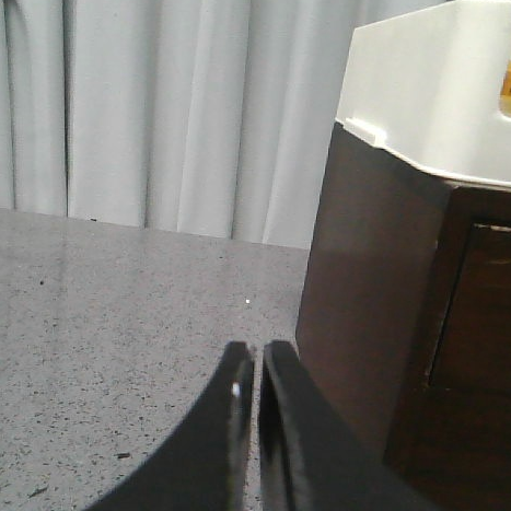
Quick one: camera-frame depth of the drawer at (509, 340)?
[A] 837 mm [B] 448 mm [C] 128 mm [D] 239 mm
[D] 239 mm
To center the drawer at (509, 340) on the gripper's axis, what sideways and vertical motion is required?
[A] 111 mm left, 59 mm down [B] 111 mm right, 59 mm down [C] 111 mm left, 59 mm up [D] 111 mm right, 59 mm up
[B] 111 mm right, 59 mm down
